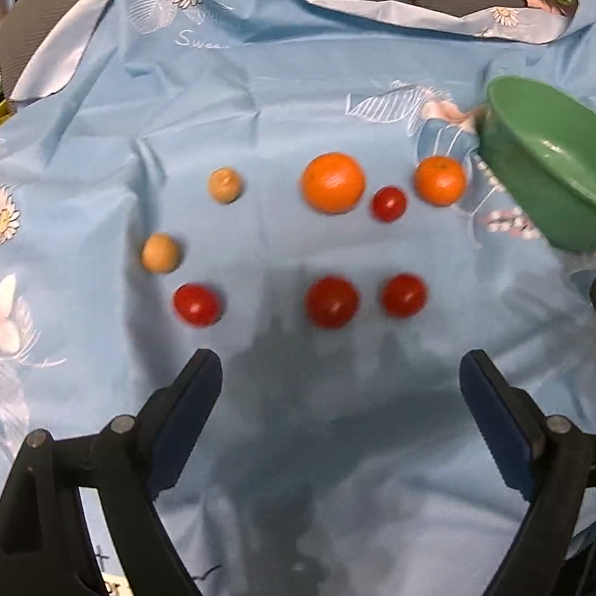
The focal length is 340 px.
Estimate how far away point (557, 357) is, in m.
0.173
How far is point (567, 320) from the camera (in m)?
0.188
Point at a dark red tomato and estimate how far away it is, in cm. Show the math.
Position in the image: (332, 299)
Edges: (305, 302), (358, 302)
Span in pixels = 358 - 305 = 53 px
True span: about 3.1 cm
Depth = focal length * true span / span in pixels = 340 * 3.1 / 53 = 19.9 cm
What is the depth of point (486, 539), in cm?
12.8
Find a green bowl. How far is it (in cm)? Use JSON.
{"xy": [568, 168], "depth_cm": 33.4}
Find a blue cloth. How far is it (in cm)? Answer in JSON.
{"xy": [342, 488], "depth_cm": 14.4}
